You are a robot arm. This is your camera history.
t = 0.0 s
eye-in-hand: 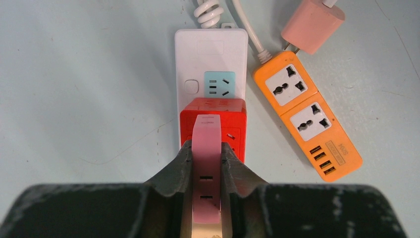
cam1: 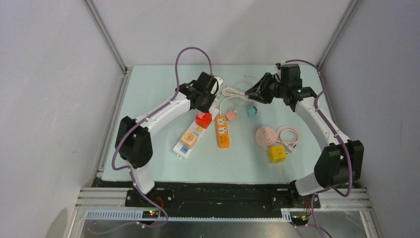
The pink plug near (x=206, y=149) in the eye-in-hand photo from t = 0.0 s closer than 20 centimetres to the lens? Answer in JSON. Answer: {"value": true}
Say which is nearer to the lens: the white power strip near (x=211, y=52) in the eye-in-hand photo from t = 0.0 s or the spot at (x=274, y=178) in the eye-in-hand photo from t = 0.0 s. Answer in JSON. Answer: {"value": "white power strip near (x=211, y=52) in the eye-in-hand photo from t = 0.0 s"}
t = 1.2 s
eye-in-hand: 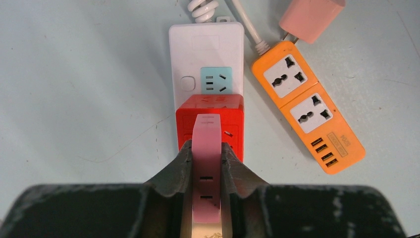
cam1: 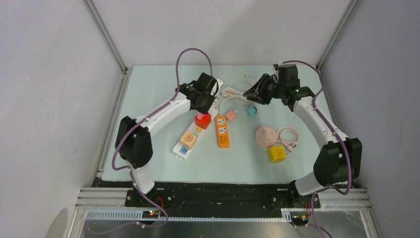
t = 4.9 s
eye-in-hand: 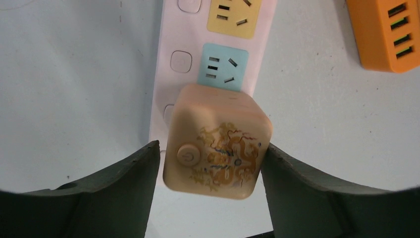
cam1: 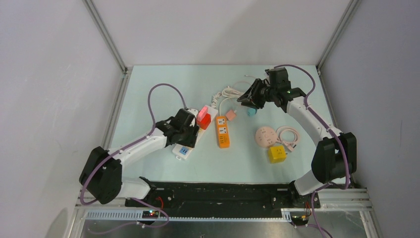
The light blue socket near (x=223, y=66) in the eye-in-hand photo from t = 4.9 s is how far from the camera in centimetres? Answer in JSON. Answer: {"value_cm": 15.9}
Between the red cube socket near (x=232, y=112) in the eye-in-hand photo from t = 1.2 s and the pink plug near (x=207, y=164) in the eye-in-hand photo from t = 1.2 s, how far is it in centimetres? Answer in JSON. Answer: {"value_cm": 7.0}
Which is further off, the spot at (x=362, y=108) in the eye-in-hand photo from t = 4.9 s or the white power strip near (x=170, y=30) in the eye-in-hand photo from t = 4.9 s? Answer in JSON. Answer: {"value": "spot at (x=362, y=108) in the eye-in-hand photo from t = 4.9 s"}
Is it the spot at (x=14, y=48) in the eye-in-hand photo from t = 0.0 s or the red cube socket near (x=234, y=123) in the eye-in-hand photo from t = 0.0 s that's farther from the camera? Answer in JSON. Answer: {"value": "spot at (x=14, y=48) in the eye-in-hand photo from t = 0.0 s"}
